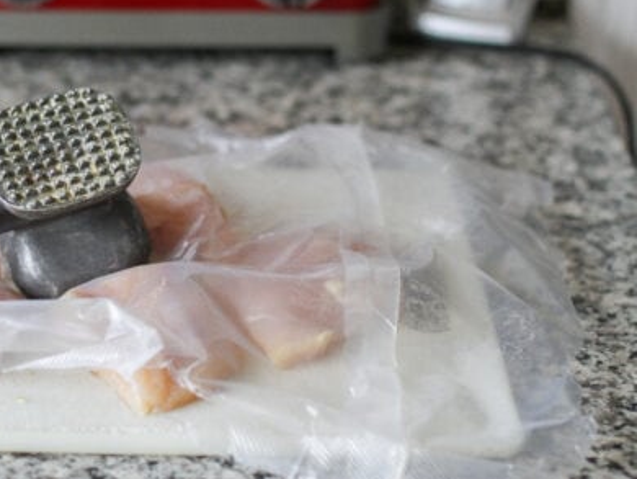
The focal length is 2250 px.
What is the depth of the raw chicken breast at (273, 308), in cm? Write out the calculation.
Endpoints: (201, 282), (342, 282)
Real size ≈ 6.6 cm
Size in the image = 342 - 201 = 141 px
Distance from the camera = focal length × real size / size in the image = 2250 × 6.6 / 141 = 105.3 cm
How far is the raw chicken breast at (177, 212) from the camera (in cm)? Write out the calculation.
Endpoints: (154, 162), (154, 261)
Real size ≈ 5.0 cm
Size in the image = 261 - 162 = 99 px
Distance from the camera = focal length × real size / size in the image = 2250 × 5.0 / 99 = 113.6 cm
